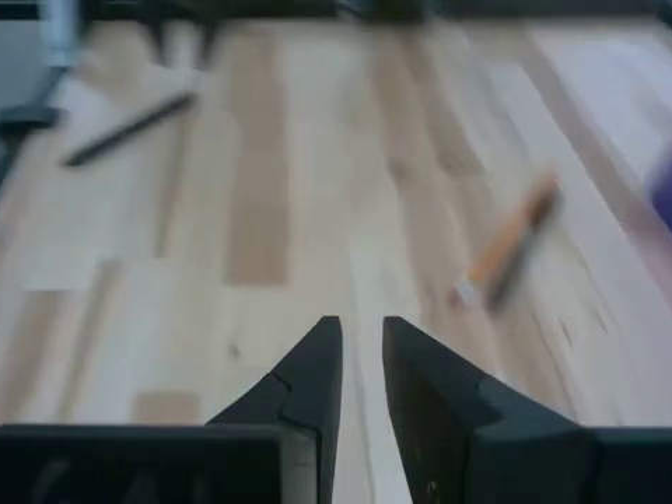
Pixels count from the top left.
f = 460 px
less depth (the spot at pixel <79, 72> vs the spot at pixel <121, 315>): The spot at pixel <121, 315>
the spot at pixel <240, 118> camera depth: 43.5 cm
camera-nearest of the spot at pixel <149, 417> and the pencil at <506, 254>: The spot at pixel <149, 417>
the spot at pixel <346, 482> or the spot at pixel <506, 291> farther away: The spot at pixel <506, 291>
the spot at pixel <39, 256> observed depth: 31.8 cm
